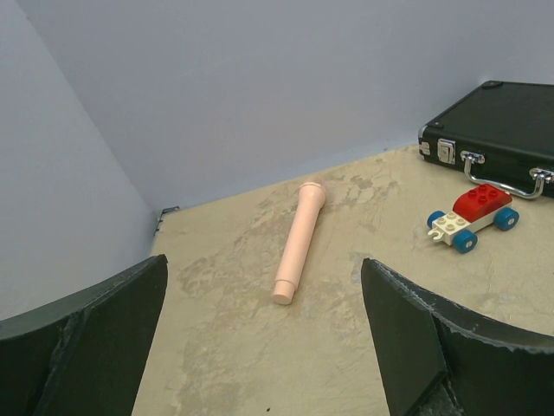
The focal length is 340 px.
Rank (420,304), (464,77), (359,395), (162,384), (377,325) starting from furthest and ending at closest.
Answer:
1. (464,77)
2. (162,384)
3. (359,395)
4. (377,325)
5. (420,304)

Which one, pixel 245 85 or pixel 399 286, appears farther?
pixel 245 85

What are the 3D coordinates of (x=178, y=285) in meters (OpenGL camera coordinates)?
(-0.161, -0.116, -0.521)

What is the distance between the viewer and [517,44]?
58.0 cm

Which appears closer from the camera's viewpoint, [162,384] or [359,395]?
[359,395]

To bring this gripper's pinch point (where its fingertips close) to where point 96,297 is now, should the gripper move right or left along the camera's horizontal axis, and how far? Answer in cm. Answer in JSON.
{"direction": "left", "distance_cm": 4.4}

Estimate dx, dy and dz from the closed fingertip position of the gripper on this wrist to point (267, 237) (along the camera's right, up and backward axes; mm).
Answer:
(-15, -19, -400)

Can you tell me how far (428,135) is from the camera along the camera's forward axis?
545 mm

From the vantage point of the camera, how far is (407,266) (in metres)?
0.42

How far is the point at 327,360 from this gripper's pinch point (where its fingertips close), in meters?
0.26

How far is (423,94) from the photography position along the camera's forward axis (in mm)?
621

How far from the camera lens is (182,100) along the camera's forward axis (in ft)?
2.00

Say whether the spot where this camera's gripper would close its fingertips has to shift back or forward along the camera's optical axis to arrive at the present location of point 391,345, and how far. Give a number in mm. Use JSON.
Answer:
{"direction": "back", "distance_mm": 38}

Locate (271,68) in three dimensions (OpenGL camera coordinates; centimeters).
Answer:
(-1.9, 24.7, -58.3)

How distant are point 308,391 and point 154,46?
55.8 cm

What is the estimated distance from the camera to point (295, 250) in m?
0.46

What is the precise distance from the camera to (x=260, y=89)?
0.60m

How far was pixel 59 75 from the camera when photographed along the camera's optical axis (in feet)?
1.84

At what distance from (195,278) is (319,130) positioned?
14.05 inches

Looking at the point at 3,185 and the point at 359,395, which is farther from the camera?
the point at 3,185

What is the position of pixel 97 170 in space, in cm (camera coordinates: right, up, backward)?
(-32.9, 7.2, -59.6)

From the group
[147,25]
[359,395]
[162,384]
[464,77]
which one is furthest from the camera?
[464,77]

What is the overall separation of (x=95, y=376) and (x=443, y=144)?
0.55 metres

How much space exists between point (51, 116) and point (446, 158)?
622 mm

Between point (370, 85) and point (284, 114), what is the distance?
0.16 meters

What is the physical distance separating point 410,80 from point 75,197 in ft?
1.97

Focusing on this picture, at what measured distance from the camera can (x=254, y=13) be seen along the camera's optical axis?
535 mm
